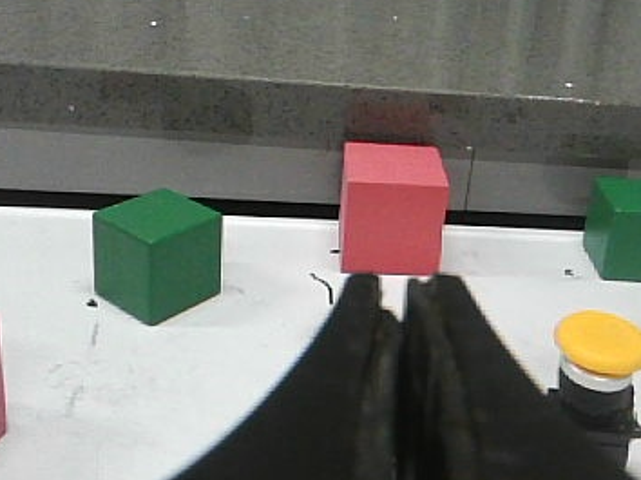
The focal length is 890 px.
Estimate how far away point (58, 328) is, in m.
0.451
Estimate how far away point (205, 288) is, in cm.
48.3
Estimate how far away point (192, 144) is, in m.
0.572
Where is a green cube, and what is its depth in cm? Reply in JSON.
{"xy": [156, 240], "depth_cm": 44.7}
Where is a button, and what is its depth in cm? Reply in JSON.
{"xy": [600, 343], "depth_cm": 35.2}
